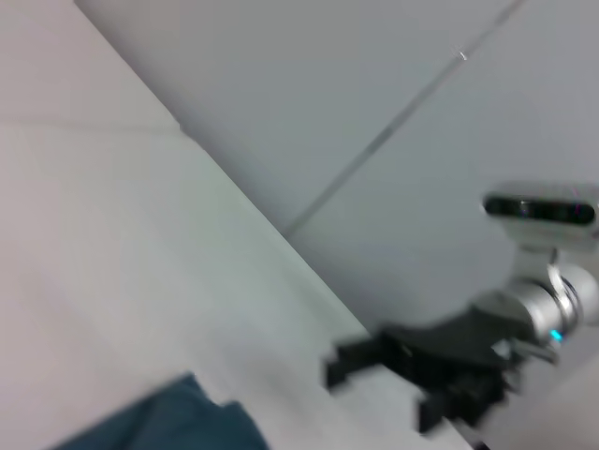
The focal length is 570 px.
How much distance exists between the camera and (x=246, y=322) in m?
0.549

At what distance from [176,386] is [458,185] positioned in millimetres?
472

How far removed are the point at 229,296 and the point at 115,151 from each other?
0.201m

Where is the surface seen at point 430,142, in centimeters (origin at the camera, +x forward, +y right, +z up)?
(73.8, 17.6, 11.2)

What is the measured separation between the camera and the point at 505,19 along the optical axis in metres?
0.686

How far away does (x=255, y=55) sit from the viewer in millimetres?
796

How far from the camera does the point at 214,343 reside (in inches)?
19.11

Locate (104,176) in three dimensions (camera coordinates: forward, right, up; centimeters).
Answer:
(55.5, -18.3, 5.0)

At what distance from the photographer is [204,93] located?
0.828m

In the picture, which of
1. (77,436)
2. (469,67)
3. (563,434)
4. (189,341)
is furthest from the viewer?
(563,434)

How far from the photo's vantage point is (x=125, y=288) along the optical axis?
452 mm

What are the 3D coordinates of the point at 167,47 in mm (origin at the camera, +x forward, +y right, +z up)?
(837, -184, 265)

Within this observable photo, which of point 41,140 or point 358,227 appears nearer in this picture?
point 41,140

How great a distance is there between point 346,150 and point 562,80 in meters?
0.271

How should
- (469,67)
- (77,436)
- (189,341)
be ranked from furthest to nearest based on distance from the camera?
(469,67) → (189,341) → (77,436)

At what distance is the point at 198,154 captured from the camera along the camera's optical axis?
780 millimetres

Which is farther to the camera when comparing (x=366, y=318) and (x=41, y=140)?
(x=366, y=318)

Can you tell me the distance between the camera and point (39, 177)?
0.476 meters

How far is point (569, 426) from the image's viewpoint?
2500 mm

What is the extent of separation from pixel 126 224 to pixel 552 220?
14.01 inches

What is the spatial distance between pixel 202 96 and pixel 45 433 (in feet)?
1.975

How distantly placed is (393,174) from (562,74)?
228 millimetres
